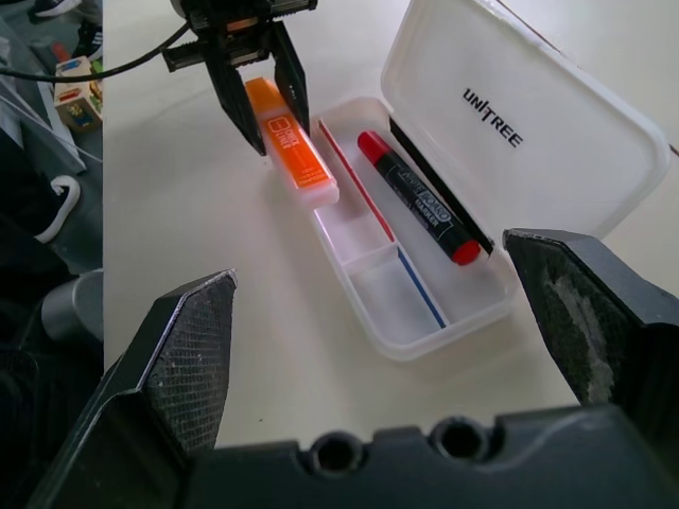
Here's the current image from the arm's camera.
If I drew a straight line from the white pencil case located at [553, 137] to point [614, 34], how long would it be? Tell me briefly.
26.7 cm or so.

Is it point [614, 34] or point [365, 411] that's closer to the camera? Answer in a sentence.
Point [365, 411] is closest.

I want to know how far the white pencil case located at [553, 137] is from the camera. Tell me briefly.
Approximately 21.0 cm.

Depth of point [347, 365] from the viewer? Tell me briefly.
22.7 cm or so.

What's the camera's distance to point [541, 183]? Tell me briefly.
21.8 cm.

Give the depth of point [354, 221] relative to the camera. Answer in a sentence.
It's 27.8 cm away.

Between point [347, 365] and point [541, 183], what's the distance? Tell me briefly.
14.1 cm or so.

